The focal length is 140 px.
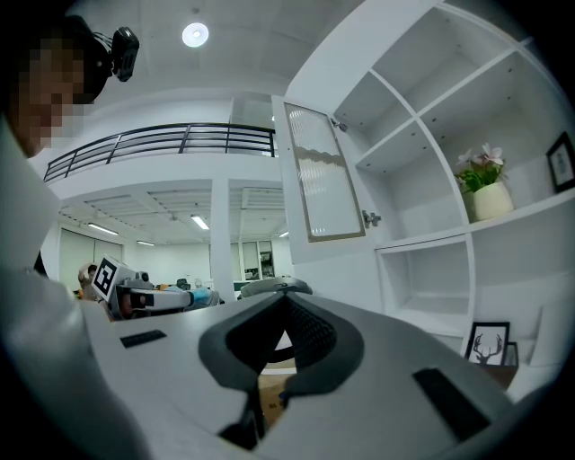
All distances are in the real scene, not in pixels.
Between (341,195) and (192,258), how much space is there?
17.607ft

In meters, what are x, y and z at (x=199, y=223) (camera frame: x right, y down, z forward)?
(-2.112, -0.098, 2.953)

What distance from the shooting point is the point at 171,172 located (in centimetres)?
143.9

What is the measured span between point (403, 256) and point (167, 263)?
5.954 metres

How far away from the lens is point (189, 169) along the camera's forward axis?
1520 mm

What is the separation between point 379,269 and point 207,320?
0.492 m

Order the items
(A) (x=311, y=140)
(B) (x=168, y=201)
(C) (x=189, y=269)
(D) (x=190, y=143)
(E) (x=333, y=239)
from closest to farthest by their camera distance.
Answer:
(E) (x=333, y=239) → (A) (x=311, y=140) → (D) (x=190, y=143) → (B) (x=168, y=201) → (C) (x=189, y=269)

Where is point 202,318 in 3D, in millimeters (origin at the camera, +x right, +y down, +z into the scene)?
(-39, 42, 50)

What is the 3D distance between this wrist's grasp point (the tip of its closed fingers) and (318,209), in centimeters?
28.6

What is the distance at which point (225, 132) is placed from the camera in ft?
6.673

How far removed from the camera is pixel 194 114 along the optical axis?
213.5cm

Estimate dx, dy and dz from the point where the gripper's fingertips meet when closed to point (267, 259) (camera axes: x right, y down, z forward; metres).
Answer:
(-0.731, 1.112, 4.755)

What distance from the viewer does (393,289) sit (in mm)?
387

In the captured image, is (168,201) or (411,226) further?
(168,201)

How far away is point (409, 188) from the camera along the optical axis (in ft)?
1.455

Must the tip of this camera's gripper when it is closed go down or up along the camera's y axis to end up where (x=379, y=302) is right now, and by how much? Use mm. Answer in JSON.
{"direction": "down", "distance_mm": 202}

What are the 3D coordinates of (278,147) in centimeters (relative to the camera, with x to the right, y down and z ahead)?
(-2.8, -23.7, 37.1)

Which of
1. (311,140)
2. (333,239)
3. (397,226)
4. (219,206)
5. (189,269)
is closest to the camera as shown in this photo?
(333,239)

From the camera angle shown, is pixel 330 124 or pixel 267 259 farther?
pixel 267 259

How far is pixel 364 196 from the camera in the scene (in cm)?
44.0

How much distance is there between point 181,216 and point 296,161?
372.9cm

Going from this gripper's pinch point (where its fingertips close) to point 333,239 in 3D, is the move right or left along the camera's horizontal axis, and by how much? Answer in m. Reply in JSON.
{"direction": "right", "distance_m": 0.131}

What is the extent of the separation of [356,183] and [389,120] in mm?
428

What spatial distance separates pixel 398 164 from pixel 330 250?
48.5cm

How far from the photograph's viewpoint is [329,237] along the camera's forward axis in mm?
348

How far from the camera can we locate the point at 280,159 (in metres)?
0.360

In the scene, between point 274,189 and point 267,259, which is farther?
point 267,259
